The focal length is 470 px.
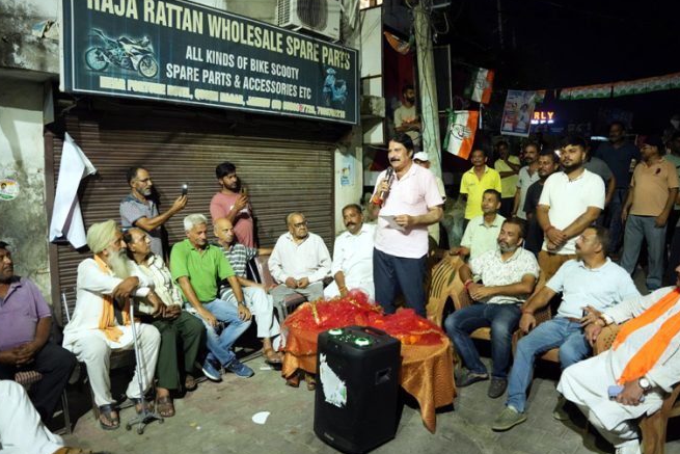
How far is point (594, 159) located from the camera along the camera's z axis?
6.01 m

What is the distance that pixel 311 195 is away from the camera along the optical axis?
7.99 meters

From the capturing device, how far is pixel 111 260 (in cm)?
408

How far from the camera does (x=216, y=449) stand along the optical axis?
3.46m

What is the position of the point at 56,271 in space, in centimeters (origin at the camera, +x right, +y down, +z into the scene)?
(-311, 49, 525)

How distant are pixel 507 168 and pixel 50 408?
303 inches

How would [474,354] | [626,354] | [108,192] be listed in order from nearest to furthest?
[626,354], [474,354], [108,192]

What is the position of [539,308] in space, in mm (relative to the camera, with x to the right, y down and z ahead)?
(1815, 737, 4272)

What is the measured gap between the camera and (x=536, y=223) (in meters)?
6.25

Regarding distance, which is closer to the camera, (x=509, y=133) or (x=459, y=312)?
(x=459, y=312)

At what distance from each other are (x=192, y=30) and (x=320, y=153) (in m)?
2.97

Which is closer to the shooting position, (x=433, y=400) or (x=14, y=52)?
(x=433, y=400)

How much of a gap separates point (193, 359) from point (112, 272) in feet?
3.55

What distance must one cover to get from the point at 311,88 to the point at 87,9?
3144 millimetres

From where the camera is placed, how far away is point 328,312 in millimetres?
4296

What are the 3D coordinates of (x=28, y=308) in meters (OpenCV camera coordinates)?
(-2.44, 0.63, 3.74)

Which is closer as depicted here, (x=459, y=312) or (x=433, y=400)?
(x=433, y=400)

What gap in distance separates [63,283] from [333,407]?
3.69 meters

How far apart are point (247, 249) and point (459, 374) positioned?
9.42 feet

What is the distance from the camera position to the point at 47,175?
16.9 ft

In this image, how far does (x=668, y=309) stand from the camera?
3252 millimetres

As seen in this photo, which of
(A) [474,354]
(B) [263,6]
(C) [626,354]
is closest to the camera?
(C) [626,354]

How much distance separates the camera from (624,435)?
3032 mm
